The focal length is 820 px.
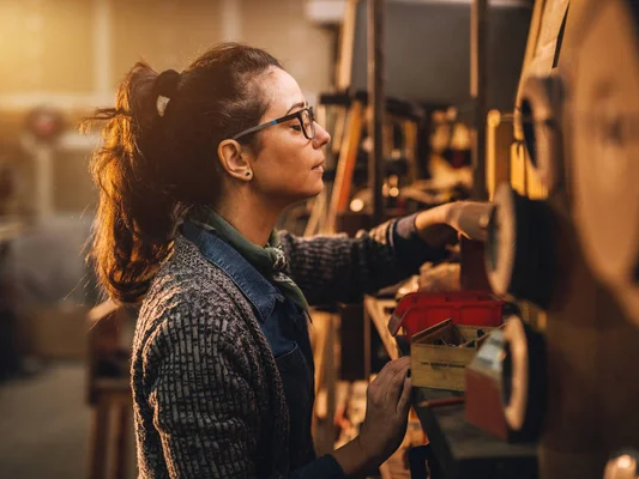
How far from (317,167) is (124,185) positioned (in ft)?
1.38

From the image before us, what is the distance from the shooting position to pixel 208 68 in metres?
1.72

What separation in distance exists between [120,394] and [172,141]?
5.76 feet

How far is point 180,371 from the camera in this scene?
1388 mm

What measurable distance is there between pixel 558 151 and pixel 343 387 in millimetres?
2720

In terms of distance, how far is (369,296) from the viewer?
2.09m

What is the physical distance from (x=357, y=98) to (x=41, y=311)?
15.3 feet

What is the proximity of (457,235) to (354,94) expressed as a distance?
1.06 meters

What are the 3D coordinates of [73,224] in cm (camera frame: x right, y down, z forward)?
(-231, -14, 773)

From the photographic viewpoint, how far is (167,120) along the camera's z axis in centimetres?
173

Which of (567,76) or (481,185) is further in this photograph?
(481,185)

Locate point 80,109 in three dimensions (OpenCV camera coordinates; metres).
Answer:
(-2.51, -1.37, 8.65)

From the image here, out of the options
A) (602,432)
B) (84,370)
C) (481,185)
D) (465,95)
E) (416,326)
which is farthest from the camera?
(84,370)

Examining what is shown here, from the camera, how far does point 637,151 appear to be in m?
0.67

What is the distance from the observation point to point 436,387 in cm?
118

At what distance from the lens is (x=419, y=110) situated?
2834 mm

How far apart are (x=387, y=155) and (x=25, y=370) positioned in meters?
4.30

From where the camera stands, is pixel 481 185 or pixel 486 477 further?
pixel 481 185

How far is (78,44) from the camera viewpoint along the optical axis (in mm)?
9081

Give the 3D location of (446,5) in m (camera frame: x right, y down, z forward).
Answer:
(0.47, -0.87, 3.02)

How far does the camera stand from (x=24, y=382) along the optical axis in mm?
6133

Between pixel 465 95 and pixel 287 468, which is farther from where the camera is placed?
pixel 465 95

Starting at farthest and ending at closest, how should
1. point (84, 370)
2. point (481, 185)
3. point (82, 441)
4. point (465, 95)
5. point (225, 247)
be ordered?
point (84, 370) > point (82, 441) > point (465, 95) > point (481, 185) > point (225, 247)
